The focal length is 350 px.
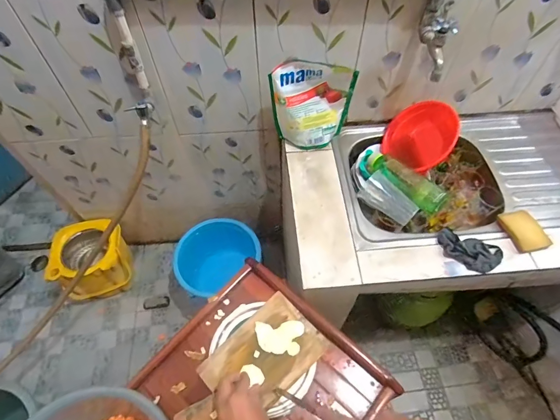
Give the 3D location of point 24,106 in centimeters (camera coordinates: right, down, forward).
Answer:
(-67.8, -27.4, 93.9)

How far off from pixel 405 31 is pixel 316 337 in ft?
2.328

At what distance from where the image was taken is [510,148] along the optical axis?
1.034 meters

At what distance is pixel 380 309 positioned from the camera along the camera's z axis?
4.994ft

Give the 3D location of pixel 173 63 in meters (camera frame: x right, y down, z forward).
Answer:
(-0.254, -0.350, 0.846)

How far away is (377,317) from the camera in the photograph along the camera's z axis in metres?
1.522

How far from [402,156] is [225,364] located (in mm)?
799

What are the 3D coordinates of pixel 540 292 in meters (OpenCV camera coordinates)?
(0.861, 0.272, 1.166)

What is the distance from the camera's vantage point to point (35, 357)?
1.377 m

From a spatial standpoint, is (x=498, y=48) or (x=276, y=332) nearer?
(x=276, y=332)

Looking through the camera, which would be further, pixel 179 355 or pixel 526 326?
pixel 526 326

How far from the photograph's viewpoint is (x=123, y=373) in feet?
4.370

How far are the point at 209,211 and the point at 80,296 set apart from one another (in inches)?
26.30

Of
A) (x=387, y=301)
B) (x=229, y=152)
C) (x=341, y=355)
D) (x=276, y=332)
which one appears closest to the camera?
(x=276, y=332)

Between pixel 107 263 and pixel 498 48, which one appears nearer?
pixel 498 48

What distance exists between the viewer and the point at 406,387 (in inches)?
50.44

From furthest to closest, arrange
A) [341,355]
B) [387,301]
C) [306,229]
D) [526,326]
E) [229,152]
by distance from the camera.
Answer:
[387,301]
[526,326]
[229,152]
[306,229]
[341,355]

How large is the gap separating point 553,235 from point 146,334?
1.382 m

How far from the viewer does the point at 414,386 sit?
128.5 centimetres

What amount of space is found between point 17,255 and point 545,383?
217.1 centimetres

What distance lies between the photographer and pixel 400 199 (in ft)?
2.916

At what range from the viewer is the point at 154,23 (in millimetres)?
761

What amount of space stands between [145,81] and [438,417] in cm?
140.7
